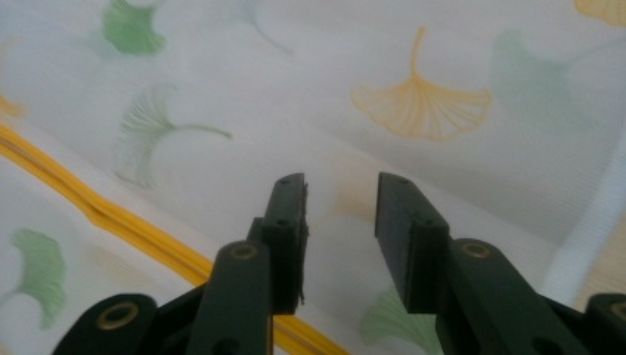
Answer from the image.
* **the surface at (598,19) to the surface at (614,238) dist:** 0.100 metres.
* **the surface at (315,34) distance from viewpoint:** 0.164 metres.
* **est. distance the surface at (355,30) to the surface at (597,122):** 0.118 metres.
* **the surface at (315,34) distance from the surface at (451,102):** 0.076 metres.
